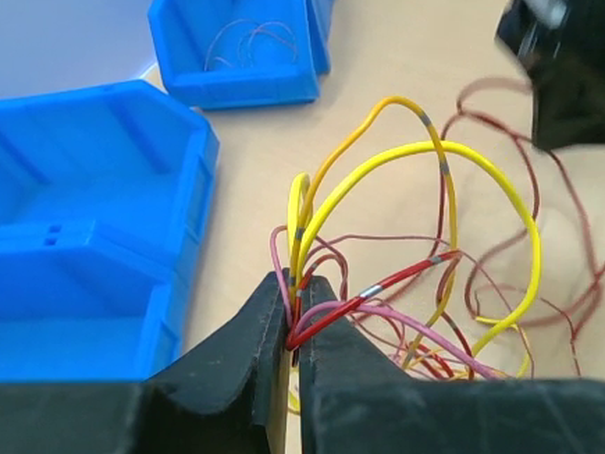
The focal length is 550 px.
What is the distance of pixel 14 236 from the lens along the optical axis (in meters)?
0.386

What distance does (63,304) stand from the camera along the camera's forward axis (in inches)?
17.75

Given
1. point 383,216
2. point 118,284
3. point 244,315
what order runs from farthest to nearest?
point 383,216 > point 118,284 > point 244,315

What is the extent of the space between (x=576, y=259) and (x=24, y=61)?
53.4 cm

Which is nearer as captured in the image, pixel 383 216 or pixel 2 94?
pixel 383 216

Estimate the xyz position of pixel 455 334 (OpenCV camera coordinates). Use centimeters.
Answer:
(10.9, 7.7, 38.4)

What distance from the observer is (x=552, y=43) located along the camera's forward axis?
239mm

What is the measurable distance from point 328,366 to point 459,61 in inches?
20.00

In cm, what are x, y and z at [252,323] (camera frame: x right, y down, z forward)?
(-0.9, 1.8, 10.4)

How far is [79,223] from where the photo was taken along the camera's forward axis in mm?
376

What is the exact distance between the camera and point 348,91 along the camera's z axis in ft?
1.792

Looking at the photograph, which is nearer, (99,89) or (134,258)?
(134,258)

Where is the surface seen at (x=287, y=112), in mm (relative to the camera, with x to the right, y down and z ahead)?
(-15, -116, 551)

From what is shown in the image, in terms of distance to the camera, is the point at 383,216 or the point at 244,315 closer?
the point at 244,315

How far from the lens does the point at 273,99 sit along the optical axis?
1.760 feet

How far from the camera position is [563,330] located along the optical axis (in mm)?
367

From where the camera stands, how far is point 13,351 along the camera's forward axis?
0.468 meters

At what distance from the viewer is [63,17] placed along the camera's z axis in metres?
0.555

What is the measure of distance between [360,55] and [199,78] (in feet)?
0.565

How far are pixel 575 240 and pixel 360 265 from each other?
0.163m

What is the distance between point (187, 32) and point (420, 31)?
243mm

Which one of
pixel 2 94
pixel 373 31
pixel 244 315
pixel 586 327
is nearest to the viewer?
pixel 244 315

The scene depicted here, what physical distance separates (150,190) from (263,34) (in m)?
0.232
